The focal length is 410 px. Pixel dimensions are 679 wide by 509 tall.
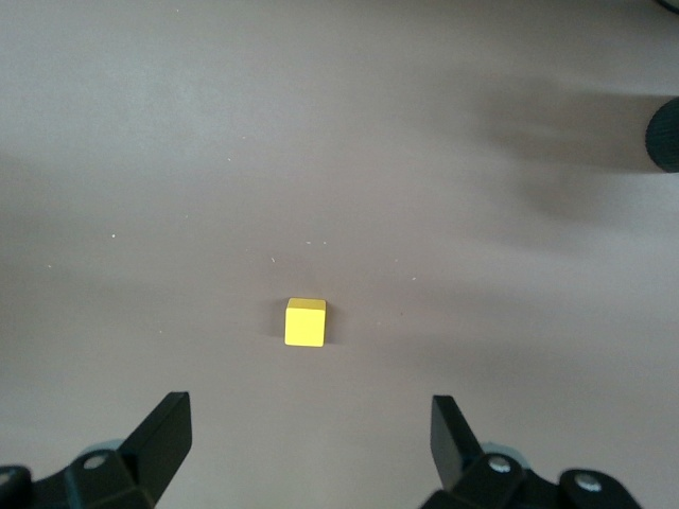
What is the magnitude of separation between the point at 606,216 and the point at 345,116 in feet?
1.21

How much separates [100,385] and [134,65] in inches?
17.68

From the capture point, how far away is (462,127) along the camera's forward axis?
520mm

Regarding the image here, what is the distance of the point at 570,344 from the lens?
0.57 m

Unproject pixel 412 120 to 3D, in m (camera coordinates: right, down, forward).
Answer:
(0.089, -0.172, 0.519)

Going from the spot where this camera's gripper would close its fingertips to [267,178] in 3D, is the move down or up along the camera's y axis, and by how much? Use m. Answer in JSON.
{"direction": "up", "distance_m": 0.161}

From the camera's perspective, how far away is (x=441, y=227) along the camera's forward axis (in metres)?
0.55

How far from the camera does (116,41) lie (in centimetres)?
50.6

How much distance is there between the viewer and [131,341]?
584 millimetres

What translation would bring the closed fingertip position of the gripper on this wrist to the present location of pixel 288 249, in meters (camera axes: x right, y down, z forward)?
(-0.062, -0.068, 0.391)

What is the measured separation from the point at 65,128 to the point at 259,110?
0.837 ft

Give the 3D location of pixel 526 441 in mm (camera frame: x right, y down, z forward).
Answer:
(275, 276, 606)

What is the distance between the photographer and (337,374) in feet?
1.94

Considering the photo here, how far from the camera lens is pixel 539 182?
531 mm

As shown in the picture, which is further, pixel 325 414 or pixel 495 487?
pixel 325 414

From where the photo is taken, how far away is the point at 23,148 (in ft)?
1.75

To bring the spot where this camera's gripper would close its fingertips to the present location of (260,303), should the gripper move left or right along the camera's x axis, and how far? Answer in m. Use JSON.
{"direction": "left", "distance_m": 0.103}

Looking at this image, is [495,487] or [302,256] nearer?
[495,487]

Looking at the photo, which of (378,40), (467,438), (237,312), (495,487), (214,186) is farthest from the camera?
(237,312)

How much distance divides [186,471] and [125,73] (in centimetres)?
57.3

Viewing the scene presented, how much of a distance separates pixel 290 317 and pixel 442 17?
0.41 m

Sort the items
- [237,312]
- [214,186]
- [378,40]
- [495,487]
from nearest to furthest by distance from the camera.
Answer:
1. [495,487]
2. [378,40]
3. [214,186]
4. [237,312]

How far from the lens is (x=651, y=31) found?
19.40 inches

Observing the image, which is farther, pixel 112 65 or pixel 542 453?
pixel 542 453

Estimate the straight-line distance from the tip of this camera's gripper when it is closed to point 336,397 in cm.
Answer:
45.7

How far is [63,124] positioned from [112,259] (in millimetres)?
184

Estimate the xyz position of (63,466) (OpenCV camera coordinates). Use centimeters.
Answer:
(-43.0, 32.3, 62.6)
